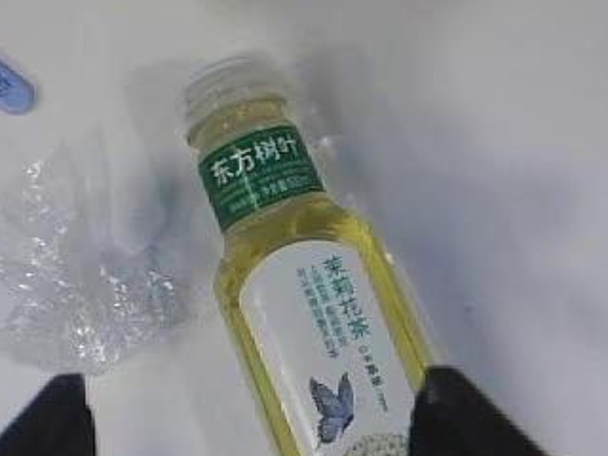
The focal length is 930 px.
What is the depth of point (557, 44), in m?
0.379
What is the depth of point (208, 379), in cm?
36.3
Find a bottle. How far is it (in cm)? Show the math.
Location: (323, 327)
Endpoints: (249, 379), (415, 316)
Apparent span = √((415 − 249)² + (379 − 316)²) = 178 px
Physical span ≈ 5.9 cm
Distance from the camera = focal length × physical span ÷ apparent span = 930 × 5.9 ÷ 178 = 30.8 cm
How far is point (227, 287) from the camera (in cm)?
31.8
